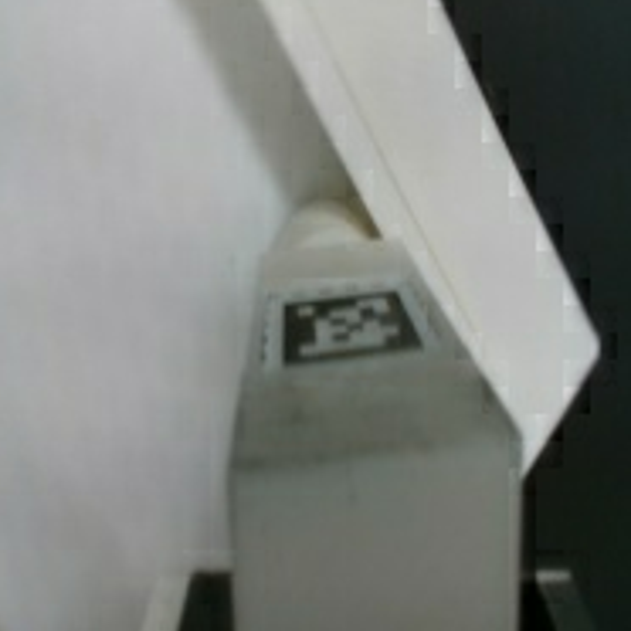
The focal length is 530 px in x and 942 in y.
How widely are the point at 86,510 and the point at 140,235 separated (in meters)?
0.048

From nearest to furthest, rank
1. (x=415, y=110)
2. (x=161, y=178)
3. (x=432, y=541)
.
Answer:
(x=432, y=541) < (x=415, y=110) < (x=161, y=178)

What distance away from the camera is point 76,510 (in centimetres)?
15.2

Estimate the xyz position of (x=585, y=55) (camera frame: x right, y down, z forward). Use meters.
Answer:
(0.073, -0.039, 0.145)

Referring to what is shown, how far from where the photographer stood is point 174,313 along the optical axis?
0.145 meters

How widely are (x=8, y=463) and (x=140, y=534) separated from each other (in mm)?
37

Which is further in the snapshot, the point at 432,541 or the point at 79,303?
the point at 79,303

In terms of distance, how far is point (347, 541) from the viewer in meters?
0.060

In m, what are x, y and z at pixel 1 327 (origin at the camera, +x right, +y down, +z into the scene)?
(-0.083, 0.002, 0.143)

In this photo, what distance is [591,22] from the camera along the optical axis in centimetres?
14.3

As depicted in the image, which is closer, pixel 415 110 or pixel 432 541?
pixel 432 541

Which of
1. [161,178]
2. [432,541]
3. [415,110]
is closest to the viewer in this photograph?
[432,541]

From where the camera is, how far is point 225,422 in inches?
5.93

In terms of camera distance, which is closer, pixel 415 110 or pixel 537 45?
pixel 415 110

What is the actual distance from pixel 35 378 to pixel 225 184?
0.194ft

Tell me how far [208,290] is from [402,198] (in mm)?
55

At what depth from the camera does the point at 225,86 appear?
13.7 cm

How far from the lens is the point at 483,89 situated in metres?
0.145

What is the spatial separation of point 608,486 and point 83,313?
157mm

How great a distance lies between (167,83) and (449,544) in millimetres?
103

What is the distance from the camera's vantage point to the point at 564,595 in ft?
0.268

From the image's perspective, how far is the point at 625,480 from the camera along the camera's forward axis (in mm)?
165

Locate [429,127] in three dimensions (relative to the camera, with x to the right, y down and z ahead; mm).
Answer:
(25, -23, 118)
